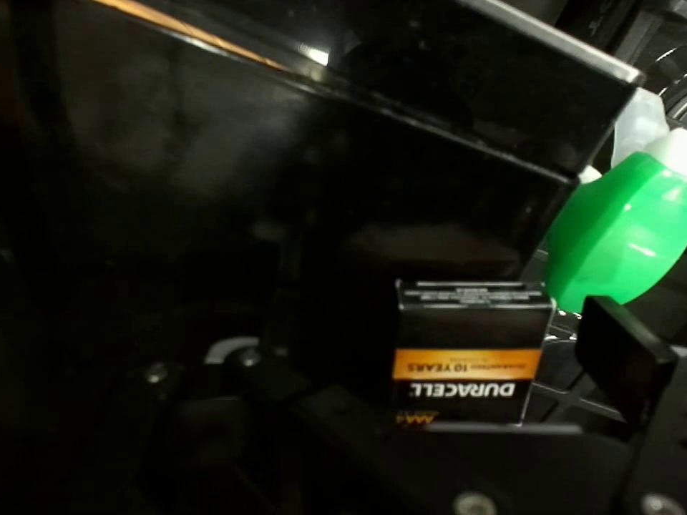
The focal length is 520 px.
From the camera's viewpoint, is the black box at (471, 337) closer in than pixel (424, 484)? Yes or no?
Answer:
No.
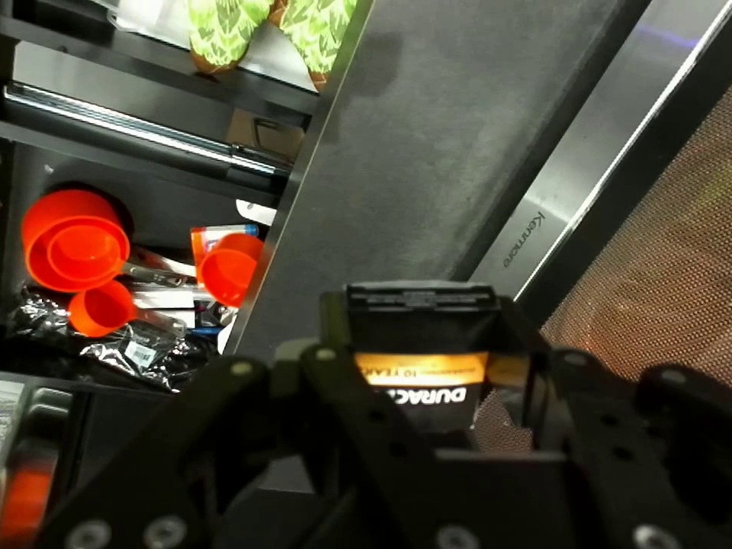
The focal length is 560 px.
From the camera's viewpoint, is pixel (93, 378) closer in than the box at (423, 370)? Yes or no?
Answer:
No.
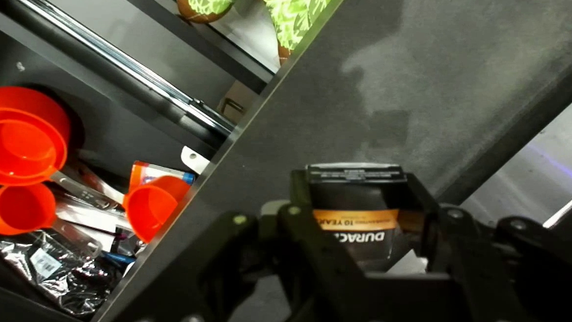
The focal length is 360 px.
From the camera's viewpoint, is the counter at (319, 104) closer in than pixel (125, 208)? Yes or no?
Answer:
Yes.
